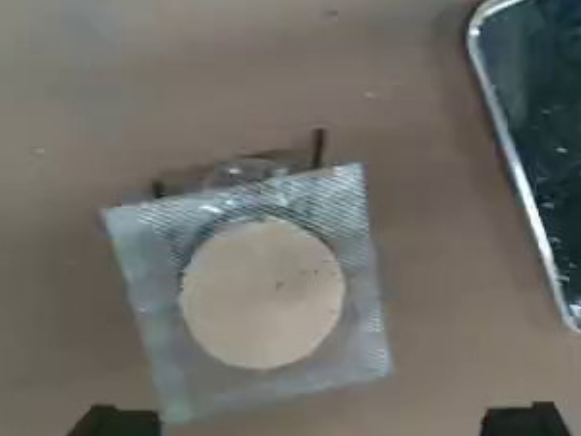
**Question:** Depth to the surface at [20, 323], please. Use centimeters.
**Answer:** 52.1 centimeters.

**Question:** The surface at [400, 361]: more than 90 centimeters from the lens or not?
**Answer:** Nope.

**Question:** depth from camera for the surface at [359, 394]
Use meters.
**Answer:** 0.561 meters.

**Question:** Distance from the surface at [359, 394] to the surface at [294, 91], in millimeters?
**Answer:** 232 millimeters.

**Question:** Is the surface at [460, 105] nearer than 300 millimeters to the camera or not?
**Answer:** Nope.

